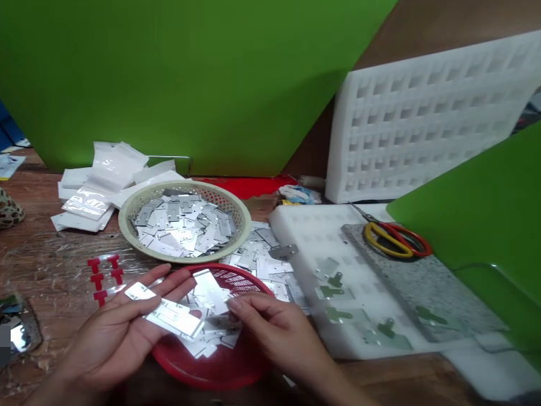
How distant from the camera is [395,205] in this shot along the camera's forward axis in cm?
58.1

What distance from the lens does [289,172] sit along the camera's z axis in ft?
2.537

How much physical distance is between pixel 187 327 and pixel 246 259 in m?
0.227

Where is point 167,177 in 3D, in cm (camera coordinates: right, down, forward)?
(-23.1, -8.1, 48.4)

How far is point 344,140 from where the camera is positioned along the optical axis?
1.740ft

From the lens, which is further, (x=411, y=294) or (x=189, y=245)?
(x=411, y=294)

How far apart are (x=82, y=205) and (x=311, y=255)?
45.9 cm

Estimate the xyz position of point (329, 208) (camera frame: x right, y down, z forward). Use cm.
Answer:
(12.3, 1.8, 56.9)

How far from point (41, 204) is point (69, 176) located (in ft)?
0.339

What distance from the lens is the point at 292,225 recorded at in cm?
48.8

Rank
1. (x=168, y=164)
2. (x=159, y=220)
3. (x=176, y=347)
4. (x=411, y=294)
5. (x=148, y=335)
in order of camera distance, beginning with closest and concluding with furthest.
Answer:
(x=148, y=335) < (x=176, y=347) < (x=159, y=220) < (x=411, y=294) < (x=168, y=164)

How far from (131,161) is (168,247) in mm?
272

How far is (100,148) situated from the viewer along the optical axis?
1.304 feet

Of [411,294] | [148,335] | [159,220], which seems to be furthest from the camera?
[411,294]

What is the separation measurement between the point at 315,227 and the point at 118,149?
18.52 inches

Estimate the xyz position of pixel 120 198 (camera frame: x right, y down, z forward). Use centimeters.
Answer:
(-30.7, -1.7, 40.5)

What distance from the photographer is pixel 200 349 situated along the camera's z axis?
0.958 ft

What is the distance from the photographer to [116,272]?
0.325 meters

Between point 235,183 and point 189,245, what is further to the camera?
point 235,183

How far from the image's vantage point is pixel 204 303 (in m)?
0.335

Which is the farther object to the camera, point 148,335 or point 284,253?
point 284,253

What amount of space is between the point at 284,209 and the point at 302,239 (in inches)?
3.68

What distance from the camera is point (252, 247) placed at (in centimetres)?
46.2
